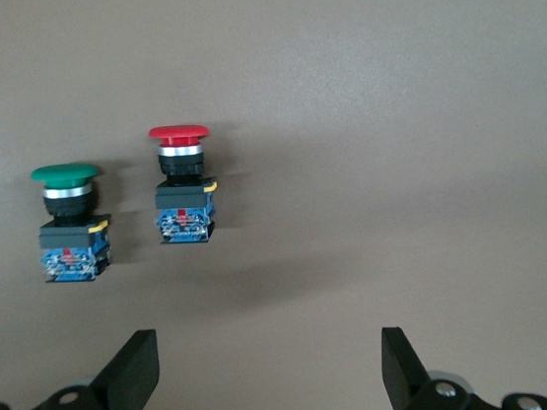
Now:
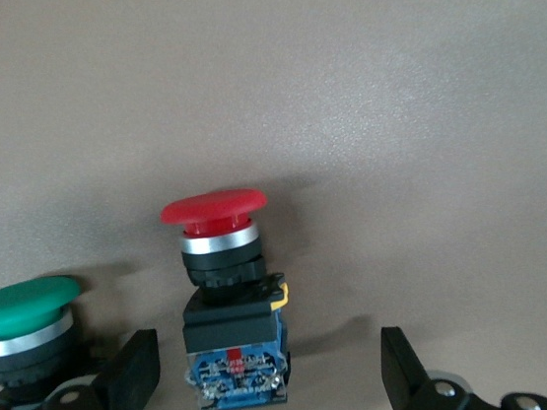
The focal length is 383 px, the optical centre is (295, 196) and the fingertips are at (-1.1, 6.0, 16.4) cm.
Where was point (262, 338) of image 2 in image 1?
[197, 206]
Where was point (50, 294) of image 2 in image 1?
[80, 169]
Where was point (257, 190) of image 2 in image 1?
[205, 127]
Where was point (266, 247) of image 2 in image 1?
[207, 160]
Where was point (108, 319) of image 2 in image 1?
[112, 193]
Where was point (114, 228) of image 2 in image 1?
[118, 139]
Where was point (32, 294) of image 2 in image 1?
[70, 168]
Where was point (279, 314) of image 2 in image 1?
[210, 197]
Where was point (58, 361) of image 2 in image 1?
[83, 207]
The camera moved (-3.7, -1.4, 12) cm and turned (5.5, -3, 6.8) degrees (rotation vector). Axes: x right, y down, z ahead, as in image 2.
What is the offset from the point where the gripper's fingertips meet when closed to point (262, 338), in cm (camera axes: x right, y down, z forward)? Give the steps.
In image 1: (197, 206)
Lens distortion: small
With the camera's turn undone = (197, 206) rotated by (-5.5, 3, -6.8) degrees = (221, 253)
Shift in y = 253 − 338 = -85 px
Pixels from centre = 253 − 196 = 57 px
Depth = (focal length × move down − pixels from centre × move ahead) ÷ shift = (383 × (-1.4) − 57 × 12) ÷ (-85) = (-536.2 − 684) ÷ (-85) = -1220.2 ÷ (-85) = 14.4 cm
Right of the camera = (x − centre x) × depth ÷ focal length = (262 − 295) × 14.4 ÷ 383 = -1.2 cm
Down from the camera = (y − centre y) × depth ÷ focal length = (338 − 196) × 14.4 ÷ 383 = 5.3 cm
From the fingertips = (right, down, depth) − fingertips = (-1.2, 5.3, 14.4) − (-1.1, 6.0, 16.4) = (-0.1, -0.7, -2.0) cm
Between the fingers? yes
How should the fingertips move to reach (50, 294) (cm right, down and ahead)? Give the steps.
In image 1: (80, 169)
Lens distortion: small
With the camera's turn undone = (80, 169) rotated by (-5.5, 3, -6.8) degrees = (106, 230)
Shift in y = 230 − 294 = -64 px
Pixels from centre = 230 − 196 = 34 px
Depth = (focal length × move down − pixels from centre × move ahead) ÷ shift = (383 × (-1.4) − 34 × 12) ÷ (-64) = (-536.2 − 408) ÷ (-64) = -944.2 ÷ (-64) = 14.8 cm
Right of the camera = (x − centre x) × depth ÷ focal length = (50 − 295) × 14.8 ÷ 383 = -9.5 cm
Down from the camera = (y − centre y) × depth ÷ focal length = (294 − 196) × 14.8 ÷ 383 = 3.8 cm
From the fingertips = (right, down, depth) − fingertips = (-9.5, 3.8, 14.8) − (-1.1, 6.0, 16.4) = (-8.4, -2.2, -1.6) cm
Between the fingers? no
